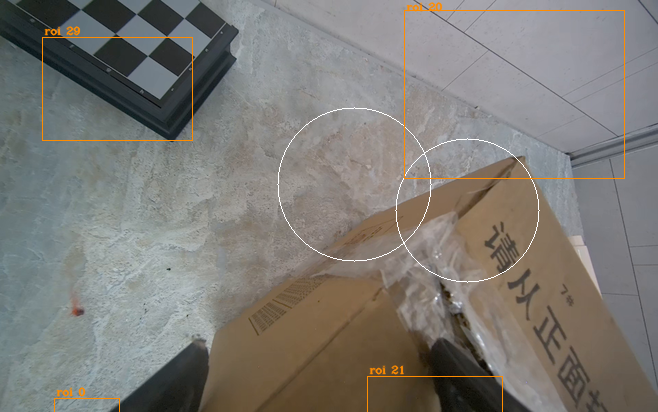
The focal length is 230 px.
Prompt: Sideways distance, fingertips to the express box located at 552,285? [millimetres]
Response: About 128 mm to the right, I think.

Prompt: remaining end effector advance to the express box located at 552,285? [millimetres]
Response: 33 mm ahead.

